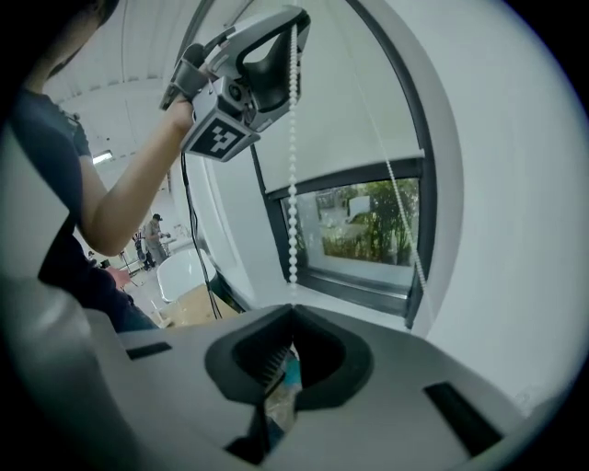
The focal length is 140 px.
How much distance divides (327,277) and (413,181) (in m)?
0.702

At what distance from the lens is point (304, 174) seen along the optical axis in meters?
0.566

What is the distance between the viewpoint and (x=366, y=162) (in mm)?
400

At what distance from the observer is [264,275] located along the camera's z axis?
2.610 feet

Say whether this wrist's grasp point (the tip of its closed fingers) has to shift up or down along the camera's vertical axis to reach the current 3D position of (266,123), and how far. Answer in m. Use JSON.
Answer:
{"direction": "up", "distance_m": 0.182}

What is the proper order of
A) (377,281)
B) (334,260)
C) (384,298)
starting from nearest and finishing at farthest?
(384,298) → (377,281) → (334,260)

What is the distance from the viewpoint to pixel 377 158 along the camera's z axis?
37.3 cm

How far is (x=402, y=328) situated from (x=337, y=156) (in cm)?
73.9

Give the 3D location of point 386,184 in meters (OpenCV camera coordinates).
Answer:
(0.391, -0.229, 0.514)

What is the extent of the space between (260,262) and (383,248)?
0.663 meters

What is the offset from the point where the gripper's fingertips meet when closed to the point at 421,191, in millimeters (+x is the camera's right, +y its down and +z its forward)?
(396, -196, 227)

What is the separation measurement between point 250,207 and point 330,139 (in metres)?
0.500

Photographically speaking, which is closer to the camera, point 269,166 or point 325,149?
point 325,149

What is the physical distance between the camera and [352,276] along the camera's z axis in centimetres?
80.4

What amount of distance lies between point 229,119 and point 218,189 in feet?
1.908

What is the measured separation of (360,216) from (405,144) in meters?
0.403

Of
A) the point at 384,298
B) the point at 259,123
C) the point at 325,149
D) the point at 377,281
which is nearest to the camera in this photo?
the point at 259,123

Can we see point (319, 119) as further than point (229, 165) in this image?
No

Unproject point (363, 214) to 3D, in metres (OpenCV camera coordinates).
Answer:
(0.335, -0.114, 0.651)

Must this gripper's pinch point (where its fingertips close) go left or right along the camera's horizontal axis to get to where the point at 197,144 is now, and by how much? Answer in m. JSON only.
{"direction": "left", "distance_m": 0.089}

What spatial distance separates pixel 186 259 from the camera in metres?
1.526

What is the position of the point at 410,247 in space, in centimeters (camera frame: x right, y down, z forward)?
(53.0, 4.8, 53.3)

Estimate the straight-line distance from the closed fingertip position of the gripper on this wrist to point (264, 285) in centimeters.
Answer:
75.6

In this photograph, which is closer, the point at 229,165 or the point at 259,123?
the point at 259,123

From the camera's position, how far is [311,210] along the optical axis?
2.831ft

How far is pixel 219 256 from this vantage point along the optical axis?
1252 millimetres

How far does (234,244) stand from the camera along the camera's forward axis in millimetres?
662
